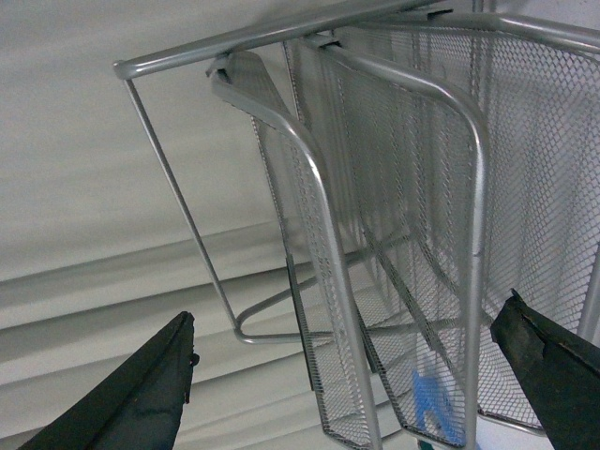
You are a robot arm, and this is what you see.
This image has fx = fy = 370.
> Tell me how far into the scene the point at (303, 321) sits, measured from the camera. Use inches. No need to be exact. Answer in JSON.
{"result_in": 15}
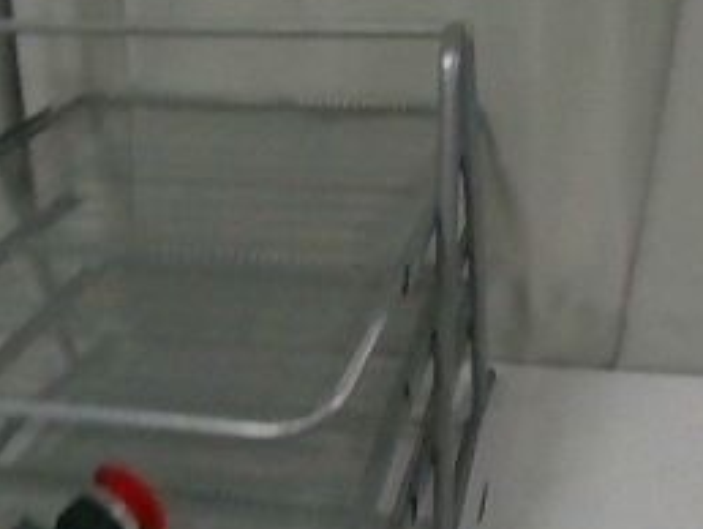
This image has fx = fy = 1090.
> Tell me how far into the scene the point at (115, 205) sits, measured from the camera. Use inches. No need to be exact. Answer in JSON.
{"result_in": 28}
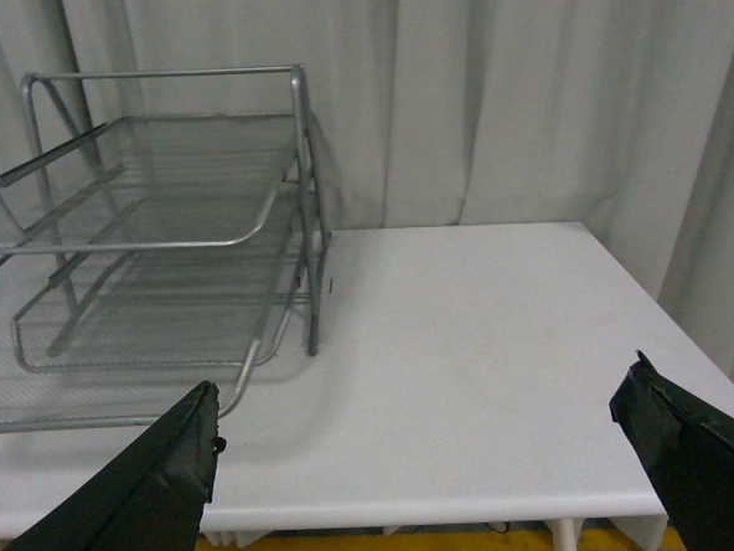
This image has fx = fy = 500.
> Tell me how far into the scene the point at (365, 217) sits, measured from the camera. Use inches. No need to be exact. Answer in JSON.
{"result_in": 29}
